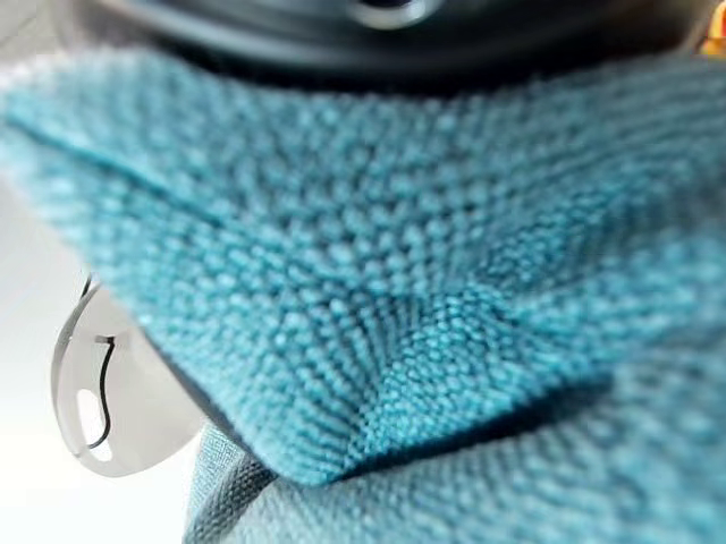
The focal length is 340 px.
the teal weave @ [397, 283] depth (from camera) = 52 mm
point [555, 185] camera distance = 52 mm
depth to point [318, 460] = 60 mm
